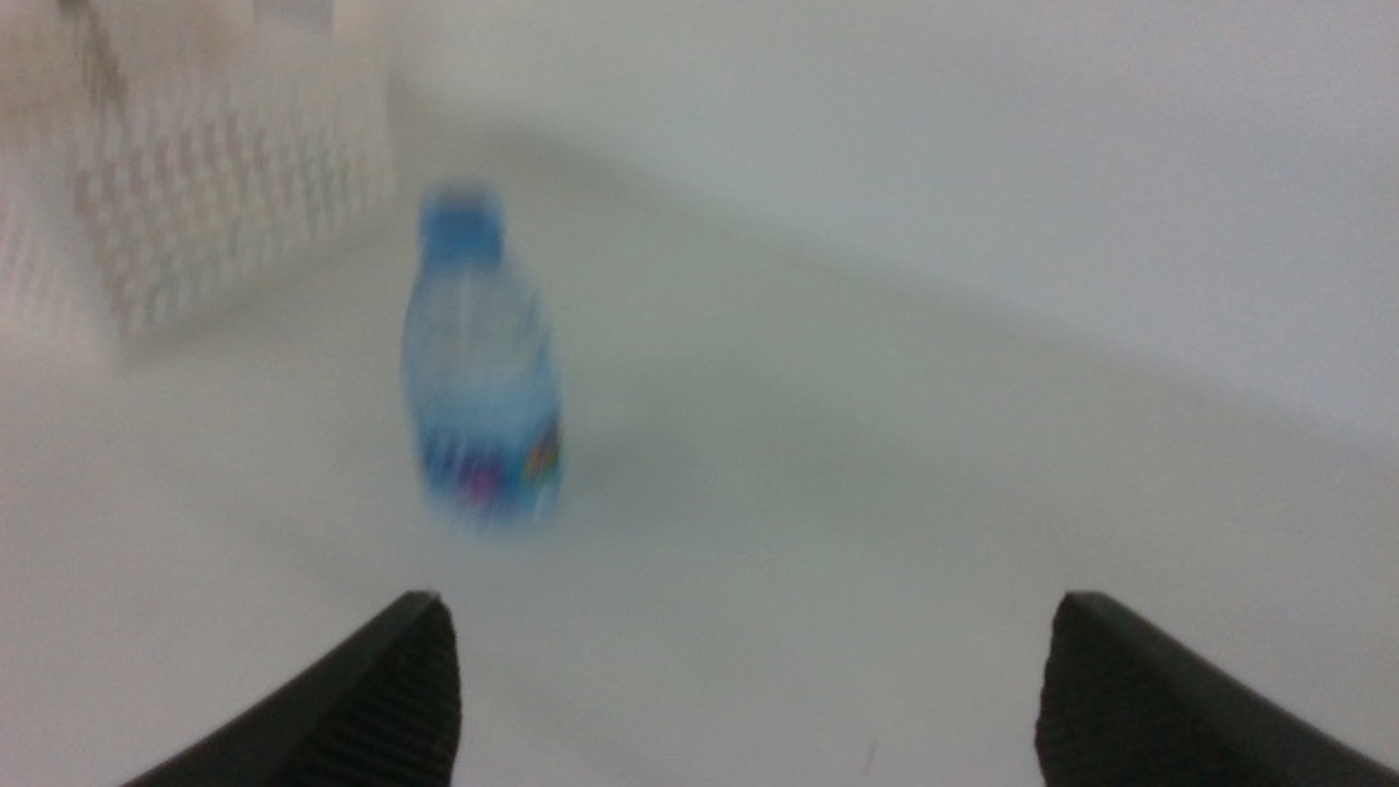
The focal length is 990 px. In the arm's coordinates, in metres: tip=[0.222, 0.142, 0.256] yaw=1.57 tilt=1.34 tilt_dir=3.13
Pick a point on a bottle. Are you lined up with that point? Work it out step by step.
Bottle: pixel (488, 368)
Where the gripper would land, going straight down: below the picture
Offset right in the picture ~ -0.086 m
Offset up in the picture ~ 0.250 m
Picture right, in the arm's axes = (cos(yaw), sin(yaw)) = (cos(1.57), sin(1.57)) = (0.001, 1.000)
Picture up, in the arm's axes = (-sin(yaw), cos(yaw)) = (-1.000, 0.001)
Move = offset right * picture right + offset up * picture up = -0.086 * (0.001, 1.000) + 0.250 * (-1.000, 0.001) = (-0.250, -0.086) m
New position = tip + move = (0.222, 0.142) + (-0.250, -0.086) = (-0.028, 0.056) m
Distance to move = sqrt((-0.250)**2 + (-0.086)**2) = 0.264 m
Lined up (within 0.02 m)? 0.264 >= 0.02, so no
